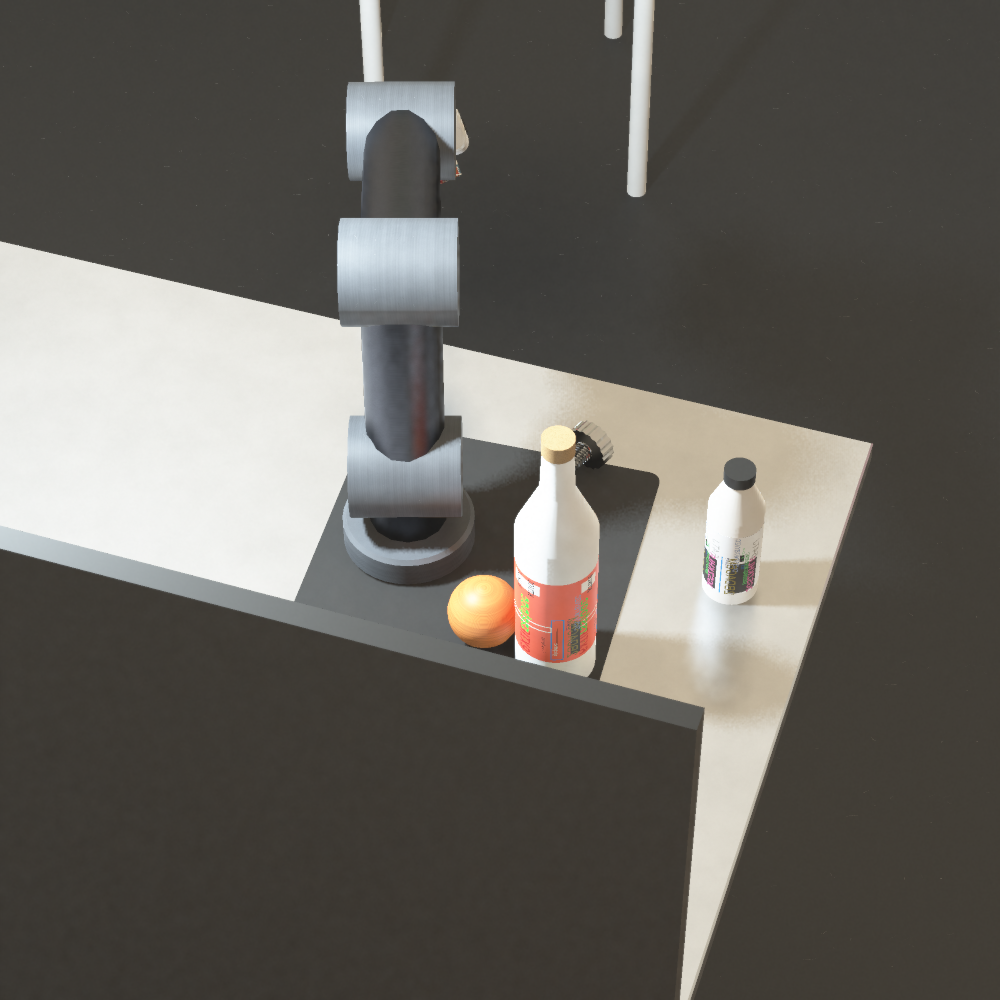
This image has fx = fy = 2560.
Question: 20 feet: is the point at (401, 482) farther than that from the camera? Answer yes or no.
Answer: no

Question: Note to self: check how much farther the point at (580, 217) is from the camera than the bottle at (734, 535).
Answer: 4.5 feet

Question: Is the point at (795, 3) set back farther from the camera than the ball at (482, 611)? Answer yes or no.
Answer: yes

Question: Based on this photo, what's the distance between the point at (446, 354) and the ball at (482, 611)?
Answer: 1.4 feet

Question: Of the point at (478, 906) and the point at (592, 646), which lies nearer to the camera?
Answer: the point at (478, 906)

